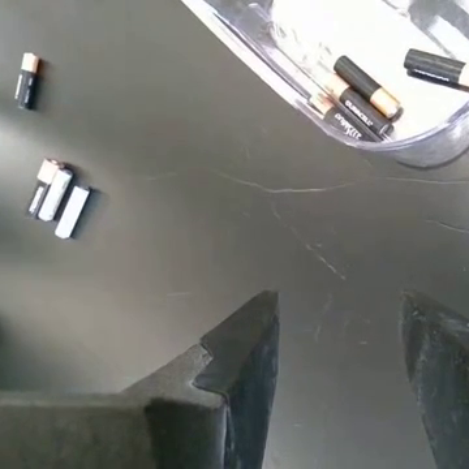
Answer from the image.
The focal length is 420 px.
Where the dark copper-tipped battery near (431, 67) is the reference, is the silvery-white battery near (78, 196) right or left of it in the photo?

Left.

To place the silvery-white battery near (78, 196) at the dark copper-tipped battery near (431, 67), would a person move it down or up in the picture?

Up.

